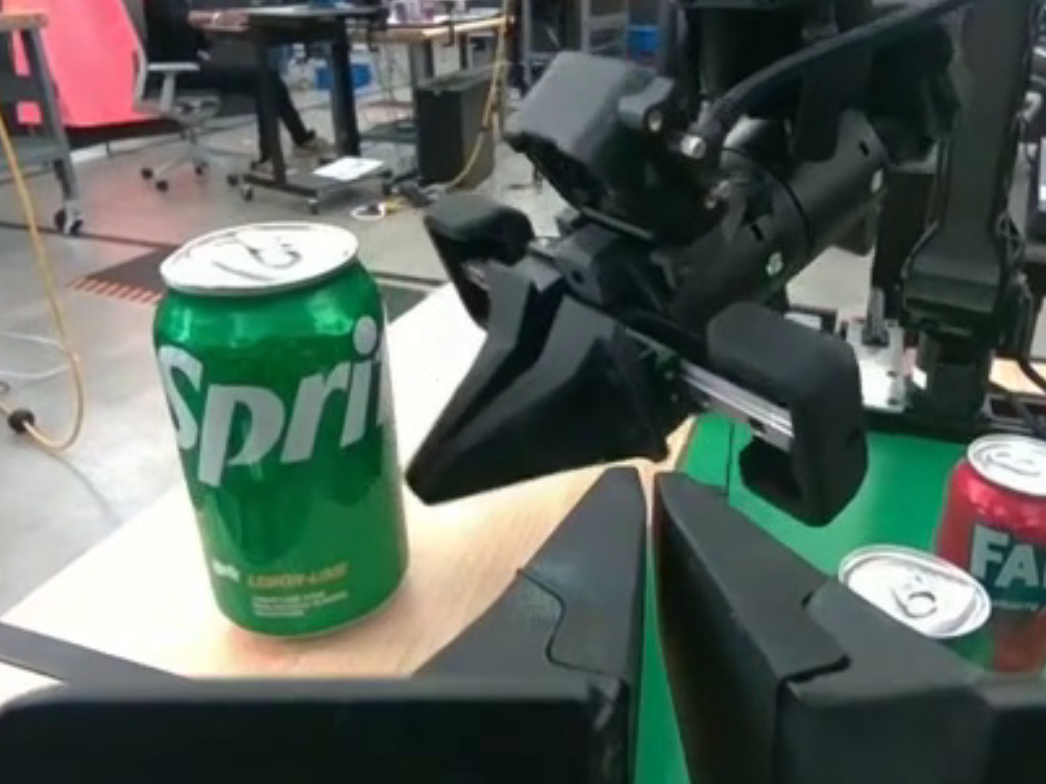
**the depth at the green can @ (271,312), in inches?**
9.1

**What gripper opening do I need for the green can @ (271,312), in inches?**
2.4

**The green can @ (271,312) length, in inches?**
5.2

